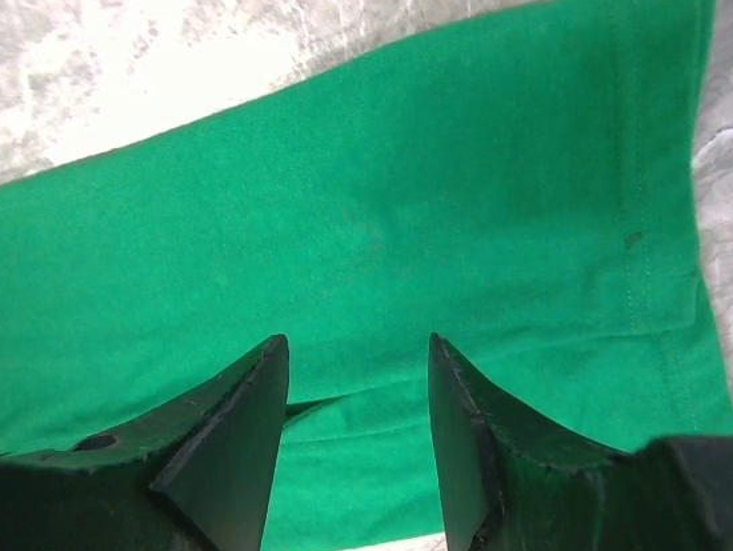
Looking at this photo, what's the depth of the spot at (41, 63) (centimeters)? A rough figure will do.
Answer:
About 18cm
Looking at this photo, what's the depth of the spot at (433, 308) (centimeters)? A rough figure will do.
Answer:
About 20cm
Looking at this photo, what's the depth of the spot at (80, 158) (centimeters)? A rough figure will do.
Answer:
About 19cm
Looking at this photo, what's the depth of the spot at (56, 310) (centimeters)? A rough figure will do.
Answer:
About 22cm
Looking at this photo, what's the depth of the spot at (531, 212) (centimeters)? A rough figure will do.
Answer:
About 18cm
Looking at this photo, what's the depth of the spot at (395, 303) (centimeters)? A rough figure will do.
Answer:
About 20cm
